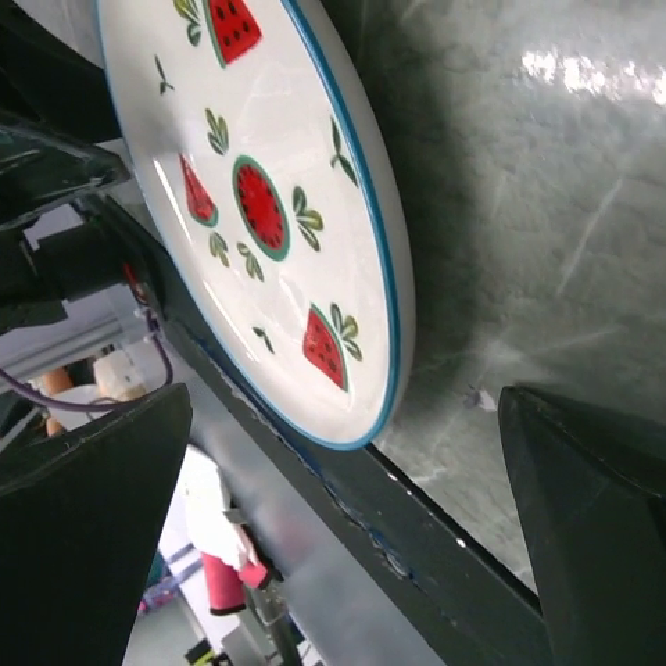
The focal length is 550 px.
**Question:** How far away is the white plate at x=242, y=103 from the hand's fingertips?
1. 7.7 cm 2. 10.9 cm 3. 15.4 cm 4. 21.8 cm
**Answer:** 2

